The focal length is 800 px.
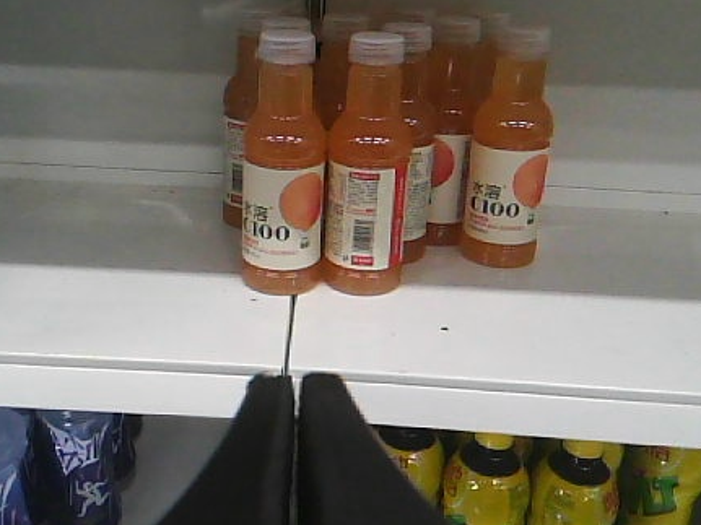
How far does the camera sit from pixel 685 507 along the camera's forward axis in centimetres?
75.0

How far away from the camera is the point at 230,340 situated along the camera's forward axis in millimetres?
569

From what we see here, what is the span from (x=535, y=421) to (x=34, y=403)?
331 mm

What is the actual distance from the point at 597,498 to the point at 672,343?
0.455ft

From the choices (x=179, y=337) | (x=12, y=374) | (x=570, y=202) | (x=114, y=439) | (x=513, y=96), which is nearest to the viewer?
(x=12, y=374)

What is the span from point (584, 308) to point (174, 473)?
0.474m

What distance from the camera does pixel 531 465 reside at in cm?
68.1

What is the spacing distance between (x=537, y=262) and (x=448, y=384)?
0.218 m

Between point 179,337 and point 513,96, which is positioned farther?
point 513,96

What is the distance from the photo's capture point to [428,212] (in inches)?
28.17

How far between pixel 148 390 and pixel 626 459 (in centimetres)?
44.2

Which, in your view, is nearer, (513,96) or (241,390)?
(241,390)

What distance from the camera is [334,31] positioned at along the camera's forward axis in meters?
0.635

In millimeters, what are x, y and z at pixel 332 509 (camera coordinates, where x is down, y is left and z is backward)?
(25, 2, -82)

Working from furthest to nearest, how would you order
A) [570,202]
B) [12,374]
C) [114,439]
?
[570,202], [114,439], [12,374]

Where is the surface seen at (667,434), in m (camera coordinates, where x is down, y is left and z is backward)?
(0.111, -0.204, -0.546)

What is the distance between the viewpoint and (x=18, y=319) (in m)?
0.575

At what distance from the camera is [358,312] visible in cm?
61.5

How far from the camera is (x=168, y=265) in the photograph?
2.184 ft

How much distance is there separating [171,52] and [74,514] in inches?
17.82

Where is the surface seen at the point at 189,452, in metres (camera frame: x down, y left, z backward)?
(0.213, 0.180, -0.902)

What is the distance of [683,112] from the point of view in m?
0.812

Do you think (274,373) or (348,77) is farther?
(348,77)
